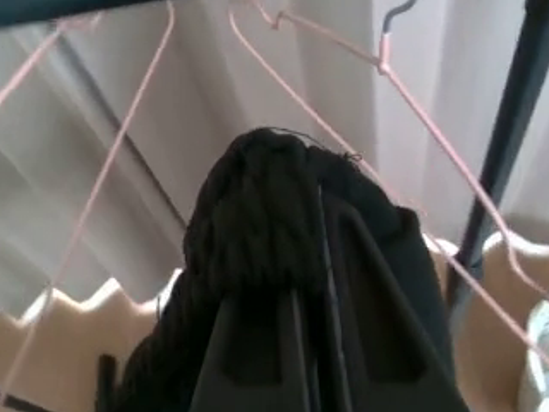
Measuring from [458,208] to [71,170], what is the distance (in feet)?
2.549

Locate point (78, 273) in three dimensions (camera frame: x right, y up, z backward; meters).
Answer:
(-0.465, -0.162, -1.292)

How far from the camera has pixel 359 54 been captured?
817 mm

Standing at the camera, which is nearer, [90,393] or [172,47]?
[172,47]

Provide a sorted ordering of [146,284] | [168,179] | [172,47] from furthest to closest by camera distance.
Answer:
[146,284] > [168,179] > [172,47]

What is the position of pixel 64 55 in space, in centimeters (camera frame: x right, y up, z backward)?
(-28.3, 20.1, -74.7)

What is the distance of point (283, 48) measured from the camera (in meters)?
0.806

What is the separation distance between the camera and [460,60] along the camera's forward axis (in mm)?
855

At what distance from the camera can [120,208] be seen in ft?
3.498

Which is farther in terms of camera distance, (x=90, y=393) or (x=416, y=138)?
(x=90, y=393)

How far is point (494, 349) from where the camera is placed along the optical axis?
1.316 m

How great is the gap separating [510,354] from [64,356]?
1141 millimetres

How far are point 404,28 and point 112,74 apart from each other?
418 mm

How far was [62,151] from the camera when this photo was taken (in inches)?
36.03

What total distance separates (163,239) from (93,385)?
503 millimetres

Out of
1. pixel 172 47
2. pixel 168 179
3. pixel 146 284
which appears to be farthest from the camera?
pixel 146 284

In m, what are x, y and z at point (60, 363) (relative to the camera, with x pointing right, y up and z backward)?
(-0.575, -0.424, -1.452)

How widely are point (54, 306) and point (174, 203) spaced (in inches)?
24.25

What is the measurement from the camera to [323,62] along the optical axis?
2.729ft

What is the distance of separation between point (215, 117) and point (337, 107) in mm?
196

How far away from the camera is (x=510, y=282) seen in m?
1.399

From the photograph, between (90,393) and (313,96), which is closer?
(313,96)

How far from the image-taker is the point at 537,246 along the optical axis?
1329 mm
